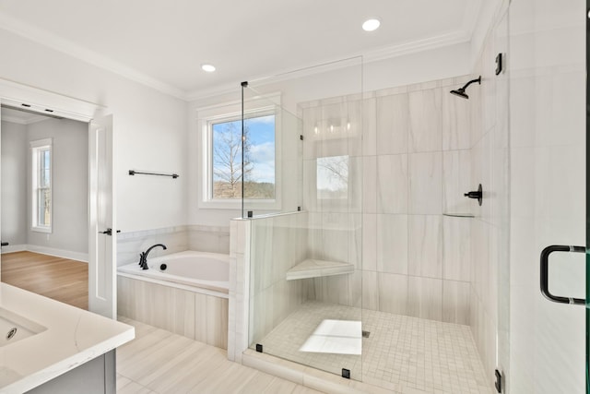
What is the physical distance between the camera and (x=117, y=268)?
2.71 m

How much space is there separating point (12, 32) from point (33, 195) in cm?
406

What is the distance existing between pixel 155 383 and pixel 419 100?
293 cm

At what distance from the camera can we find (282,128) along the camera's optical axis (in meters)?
2.10

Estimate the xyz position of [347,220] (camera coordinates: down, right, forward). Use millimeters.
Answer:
(163, 367, 1898)

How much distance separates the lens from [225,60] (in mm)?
2695

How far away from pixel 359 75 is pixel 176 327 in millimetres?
2489

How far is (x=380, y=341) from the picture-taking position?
2049 millimetres

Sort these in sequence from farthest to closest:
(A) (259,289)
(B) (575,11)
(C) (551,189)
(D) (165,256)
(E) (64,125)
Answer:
(E) (64,125) > (D) (165,256) > (A) (259,289) > (C) (551,189) > (B) (575,11)

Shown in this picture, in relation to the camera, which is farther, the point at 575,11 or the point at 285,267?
the point at 285,267

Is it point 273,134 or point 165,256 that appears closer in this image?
point 273,134

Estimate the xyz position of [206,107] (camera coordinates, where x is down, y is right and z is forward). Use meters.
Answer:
(-1.13, -1.11, 3.39)

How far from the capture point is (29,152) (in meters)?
4.86

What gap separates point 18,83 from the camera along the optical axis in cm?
212

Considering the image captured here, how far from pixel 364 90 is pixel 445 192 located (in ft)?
3.91

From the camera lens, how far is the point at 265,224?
2064mm

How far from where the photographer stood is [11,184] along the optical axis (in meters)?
4.81

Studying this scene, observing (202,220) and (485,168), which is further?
(202,220)

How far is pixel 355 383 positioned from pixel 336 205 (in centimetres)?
110

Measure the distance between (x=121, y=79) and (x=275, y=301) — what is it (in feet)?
8.94

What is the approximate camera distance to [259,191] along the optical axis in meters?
2.08

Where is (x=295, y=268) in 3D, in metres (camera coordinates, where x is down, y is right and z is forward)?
(0.54, 0.00, 2.04)

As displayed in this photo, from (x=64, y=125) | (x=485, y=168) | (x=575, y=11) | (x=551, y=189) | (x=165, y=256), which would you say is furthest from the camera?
(x=64, y=125)
